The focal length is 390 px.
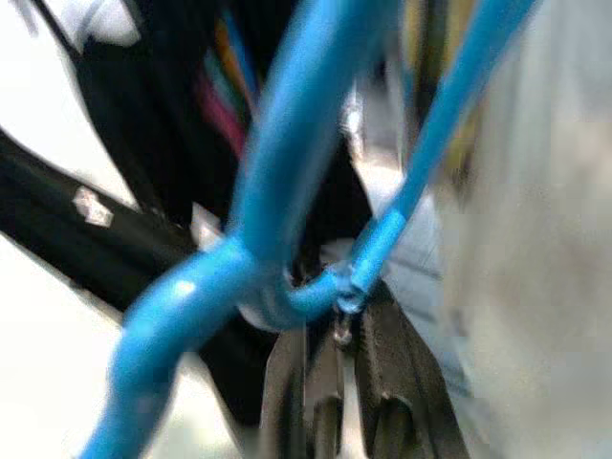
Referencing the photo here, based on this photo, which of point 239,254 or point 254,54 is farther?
point 254,54

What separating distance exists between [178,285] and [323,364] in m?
0.032

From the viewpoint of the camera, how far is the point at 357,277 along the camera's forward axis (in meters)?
0.081

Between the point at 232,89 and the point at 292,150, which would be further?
the point at 232,89

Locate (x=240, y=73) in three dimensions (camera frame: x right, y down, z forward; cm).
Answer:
(-8.2, -18.7, 48.9)

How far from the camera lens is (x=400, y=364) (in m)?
0.070

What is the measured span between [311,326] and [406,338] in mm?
19

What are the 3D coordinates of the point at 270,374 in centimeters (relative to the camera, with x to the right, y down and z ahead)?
(-0.7, 3.0, 7.5)

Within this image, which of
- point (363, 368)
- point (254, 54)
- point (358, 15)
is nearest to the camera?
point (358, 15)

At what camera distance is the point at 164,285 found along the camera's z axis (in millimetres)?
64

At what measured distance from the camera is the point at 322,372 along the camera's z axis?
73 millimetres

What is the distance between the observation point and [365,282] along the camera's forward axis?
0.081m

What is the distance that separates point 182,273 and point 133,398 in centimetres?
2.1

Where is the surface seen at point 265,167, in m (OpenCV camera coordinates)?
(-0.006, -0.007, 0.055)

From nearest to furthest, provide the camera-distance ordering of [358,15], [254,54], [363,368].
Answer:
[358,15] < [363,368] < [254,54]

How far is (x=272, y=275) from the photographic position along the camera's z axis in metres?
0.065

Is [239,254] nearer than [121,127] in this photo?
Yes

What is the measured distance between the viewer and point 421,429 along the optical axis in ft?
0.205

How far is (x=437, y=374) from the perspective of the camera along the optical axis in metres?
0.072

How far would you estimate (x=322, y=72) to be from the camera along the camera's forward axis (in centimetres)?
5.0

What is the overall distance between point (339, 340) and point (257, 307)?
2.0cm

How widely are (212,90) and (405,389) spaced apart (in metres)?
0.502
